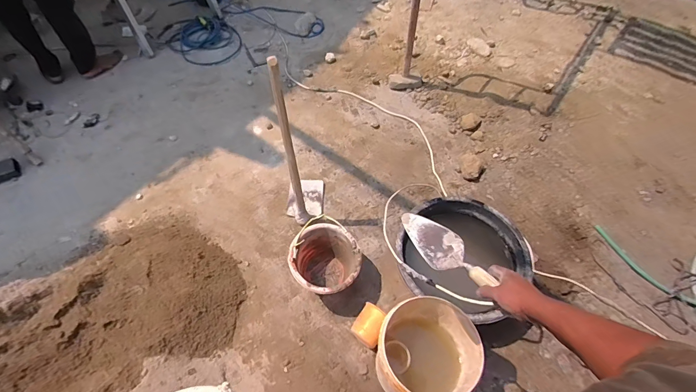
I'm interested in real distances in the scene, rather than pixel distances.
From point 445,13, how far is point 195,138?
1.874m

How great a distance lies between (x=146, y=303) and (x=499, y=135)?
1.846 meters

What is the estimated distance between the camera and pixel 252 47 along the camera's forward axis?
93.41 inches

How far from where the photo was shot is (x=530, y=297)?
58.7 cm

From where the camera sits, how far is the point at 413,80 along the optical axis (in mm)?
2144

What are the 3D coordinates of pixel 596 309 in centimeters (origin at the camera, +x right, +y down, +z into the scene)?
(99.7, 45.6, 140.8)

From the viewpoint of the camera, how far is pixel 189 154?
1.914 m

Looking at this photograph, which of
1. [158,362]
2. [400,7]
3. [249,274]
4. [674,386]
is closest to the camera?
[674,386]

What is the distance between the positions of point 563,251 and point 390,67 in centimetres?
143.2

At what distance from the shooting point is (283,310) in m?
1.435

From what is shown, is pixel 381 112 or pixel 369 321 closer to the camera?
pixel 369 321

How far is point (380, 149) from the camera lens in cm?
191.0

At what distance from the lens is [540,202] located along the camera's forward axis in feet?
5.363

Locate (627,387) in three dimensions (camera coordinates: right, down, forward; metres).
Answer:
(0.207, 0.142, 0.259)

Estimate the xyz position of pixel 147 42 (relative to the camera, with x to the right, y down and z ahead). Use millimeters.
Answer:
(-1291, -988, 2252)

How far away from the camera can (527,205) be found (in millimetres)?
1634

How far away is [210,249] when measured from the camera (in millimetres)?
1575

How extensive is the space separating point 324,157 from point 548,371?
135.2 centimetres

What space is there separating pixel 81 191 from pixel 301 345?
4.343 ft

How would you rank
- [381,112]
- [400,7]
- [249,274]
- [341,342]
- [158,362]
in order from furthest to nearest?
[400,7], [381,112], [249,274], [341,342], [158,362]

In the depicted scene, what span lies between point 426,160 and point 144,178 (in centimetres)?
145.1

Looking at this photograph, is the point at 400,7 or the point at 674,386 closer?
the point at 674,386
